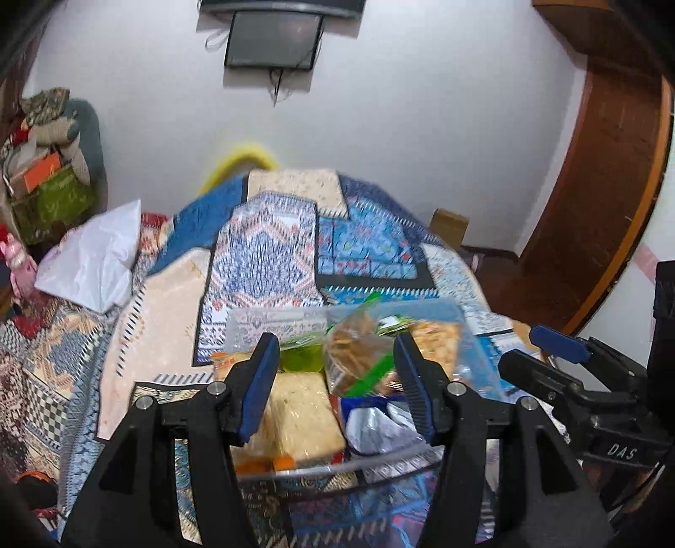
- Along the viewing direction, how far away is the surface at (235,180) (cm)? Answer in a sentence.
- The surface at (235,180) sits 51.4 cm from the camera.
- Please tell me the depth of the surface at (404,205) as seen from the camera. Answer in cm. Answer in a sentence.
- In this image, the depth of the surface at (404,205) is roughly 147.2 cm.
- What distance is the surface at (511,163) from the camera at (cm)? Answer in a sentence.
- Looking through the camera, the surface at (511,163) is about 135.4 cm away.
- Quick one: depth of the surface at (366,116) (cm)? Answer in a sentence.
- The camera is separated from the surface at (366,116) by 110.2 cm.
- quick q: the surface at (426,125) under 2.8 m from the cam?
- Yep.
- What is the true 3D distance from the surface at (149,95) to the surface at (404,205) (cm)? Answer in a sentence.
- Going straight from the surface at (149,95) to the surface at (404,205) covers 155.7 cm.
